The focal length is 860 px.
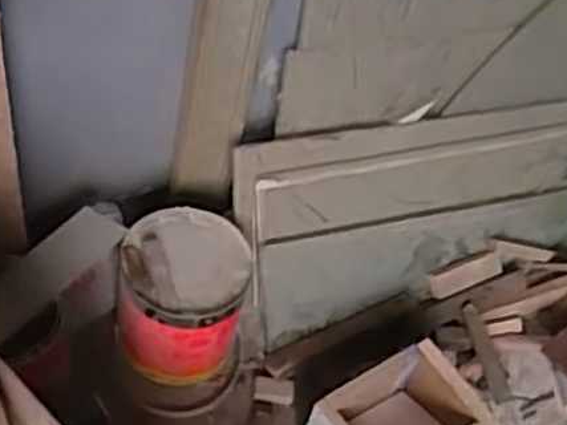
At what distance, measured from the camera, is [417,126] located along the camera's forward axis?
1139mm

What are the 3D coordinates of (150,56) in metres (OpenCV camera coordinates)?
(-0.150, -0.171, 0.968)

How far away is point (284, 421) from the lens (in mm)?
1029

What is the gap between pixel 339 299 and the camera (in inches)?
44.06

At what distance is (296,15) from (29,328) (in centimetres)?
45.7

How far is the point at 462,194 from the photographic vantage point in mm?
1176

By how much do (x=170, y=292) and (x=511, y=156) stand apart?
0.517 metres

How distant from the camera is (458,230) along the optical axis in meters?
1.174

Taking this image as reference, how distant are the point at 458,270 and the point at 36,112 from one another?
1.911 ft

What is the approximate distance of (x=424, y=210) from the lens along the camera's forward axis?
1.152m

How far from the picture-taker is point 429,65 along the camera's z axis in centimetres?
112.3

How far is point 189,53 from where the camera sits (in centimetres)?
98.7

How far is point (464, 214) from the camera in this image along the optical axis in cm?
117.8

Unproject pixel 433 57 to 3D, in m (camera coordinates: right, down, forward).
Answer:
(0.181, -0.187, 1.121)

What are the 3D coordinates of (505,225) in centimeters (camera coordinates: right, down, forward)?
(29.4, 2.1, 120.6)
